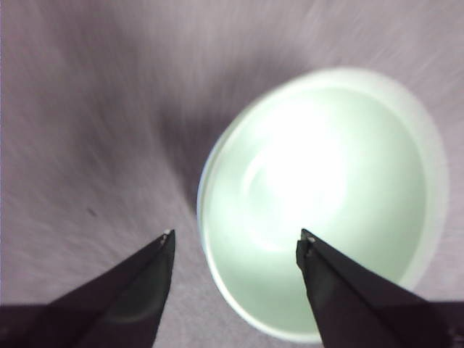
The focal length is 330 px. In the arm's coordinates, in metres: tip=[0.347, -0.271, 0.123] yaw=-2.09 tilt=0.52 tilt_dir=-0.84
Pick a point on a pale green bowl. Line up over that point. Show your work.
Pale green bowl: pixel (336, 156)
Going straight down, the gripper lands at: (218, 234)
Gap right in the picture ≈ 0.091 m
Gap up in the picture ≈ 0.054 m
Picture right, in the arm's axes = (cos(yaw), sin(yaw)) = (cos(-2.09), sin(-2.09)) = (-0.496, -0.868)
Picture up, in the arm's axes = (-sin(yaw), cos(yaw)) = (0.868, -0.496)
Move = gap right · picture right + gap up · picture up = 0.091 · (-0.496, -0.868) + 0.054 · (0.868, -0.496) = (0.002, -0.106) m
Target = tip + move = (0.347, -0.271) + (0.002, -0.106) = (0.349, -0.377) m
Length of the move = √(0.002² + (-0.106)²) = 0.106 m
Lined up before the move (within 0.02 m)? 0.106 ≥ 0.02, so no
